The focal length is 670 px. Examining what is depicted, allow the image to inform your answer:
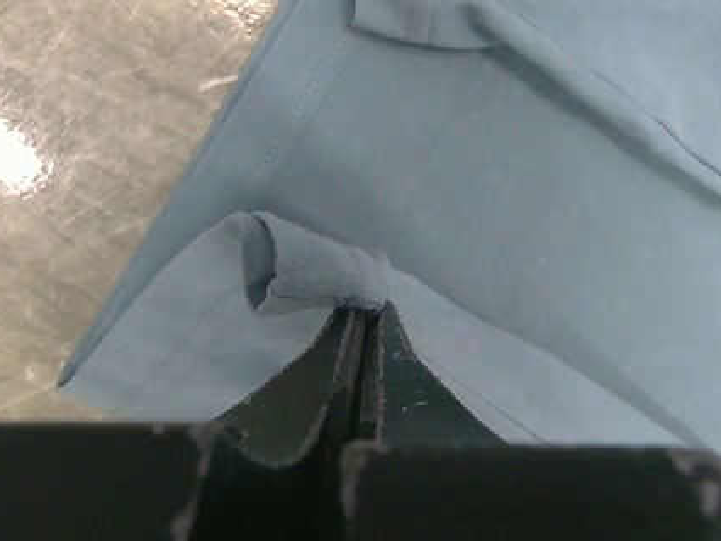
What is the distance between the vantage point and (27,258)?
0.650ft

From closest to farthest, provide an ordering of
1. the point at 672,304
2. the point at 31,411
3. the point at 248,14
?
the point at 248,14 < the point at 31,411 < the point at 672,304

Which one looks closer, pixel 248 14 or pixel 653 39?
pixel 248 14

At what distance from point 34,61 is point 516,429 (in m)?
0.202

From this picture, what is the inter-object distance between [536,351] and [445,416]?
0.180 m

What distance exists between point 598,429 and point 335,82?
0.170 meters

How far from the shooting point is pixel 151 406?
21.3cm

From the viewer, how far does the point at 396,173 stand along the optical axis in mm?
217

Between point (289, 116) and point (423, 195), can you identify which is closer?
point (289, 116)

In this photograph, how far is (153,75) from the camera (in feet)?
0.621

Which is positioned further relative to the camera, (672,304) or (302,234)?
(672,304)

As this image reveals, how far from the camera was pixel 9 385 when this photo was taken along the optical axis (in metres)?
0.210

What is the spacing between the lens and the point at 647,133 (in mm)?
223

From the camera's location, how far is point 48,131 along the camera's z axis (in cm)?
18.8

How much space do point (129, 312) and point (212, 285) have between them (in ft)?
0.086

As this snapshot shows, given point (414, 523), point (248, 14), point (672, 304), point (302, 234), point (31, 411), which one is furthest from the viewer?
point (672, 304)

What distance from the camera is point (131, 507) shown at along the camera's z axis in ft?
0.108

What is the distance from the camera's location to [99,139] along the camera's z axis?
19.2 cm

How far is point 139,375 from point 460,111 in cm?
13.1

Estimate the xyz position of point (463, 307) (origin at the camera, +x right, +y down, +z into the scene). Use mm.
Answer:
(38, 13, 240)

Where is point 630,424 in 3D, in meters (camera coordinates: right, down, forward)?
(0.111, 0.064, 0.271)

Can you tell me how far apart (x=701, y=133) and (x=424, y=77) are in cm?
10.7

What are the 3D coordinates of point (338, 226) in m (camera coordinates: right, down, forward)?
(-0.007, -0.015, 0.217)
